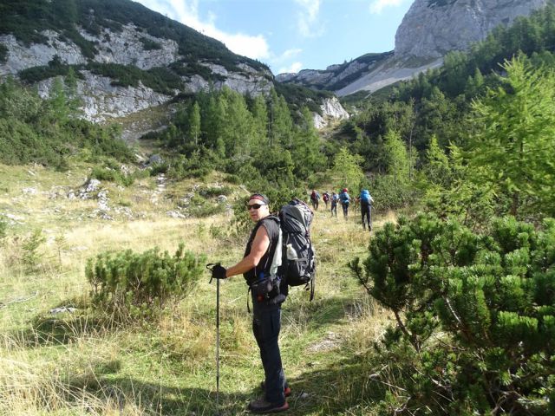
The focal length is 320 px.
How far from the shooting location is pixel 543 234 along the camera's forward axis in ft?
7.34

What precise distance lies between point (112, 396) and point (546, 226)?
4022mm

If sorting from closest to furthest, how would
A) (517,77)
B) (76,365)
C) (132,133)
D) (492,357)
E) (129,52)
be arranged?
1. (492,357)
2. (76,365)
3. (517,77)
4. (132,133)
5. (129,52)

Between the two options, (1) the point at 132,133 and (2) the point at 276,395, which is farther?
(1) the point at 132,133

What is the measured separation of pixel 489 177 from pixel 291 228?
578 centimetres

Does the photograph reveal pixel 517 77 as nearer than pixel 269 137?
Yes

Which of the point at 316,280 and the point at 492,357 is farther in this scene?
the point at 316,280

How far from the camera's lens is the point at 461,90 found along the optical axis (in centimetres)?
6400

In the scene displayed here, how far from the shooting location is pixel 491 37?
2901 inches

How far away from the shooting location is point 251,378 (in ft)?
11.1

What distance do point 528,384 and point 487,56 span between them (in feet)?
293

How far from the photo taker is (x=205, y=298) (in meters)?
5.75

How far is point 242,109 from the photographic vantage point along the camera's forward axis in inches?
1871

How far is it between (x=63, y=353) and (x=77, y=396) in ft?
3.14

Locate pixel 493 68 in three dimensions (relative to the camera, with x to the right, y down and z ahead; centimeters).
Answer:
(4557, -2932, 6762)

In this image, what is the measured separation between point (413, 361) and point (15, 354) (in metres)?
4.01

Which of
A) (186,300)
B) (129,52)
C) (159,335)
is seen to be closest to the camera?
(159,335)

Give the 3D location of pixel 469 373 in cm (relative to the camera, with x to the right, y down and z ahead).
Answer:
(113, 97, 189)

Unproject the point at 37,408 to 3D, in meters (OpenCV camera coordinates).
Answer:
(-2.04, 1.70, 2.73)

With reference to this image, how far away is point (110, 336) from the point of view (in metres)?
4.03

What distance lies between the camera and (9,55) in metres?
51.8

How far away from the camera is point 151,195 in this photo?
23.0m

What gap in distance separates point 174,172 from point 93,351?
2588 cm
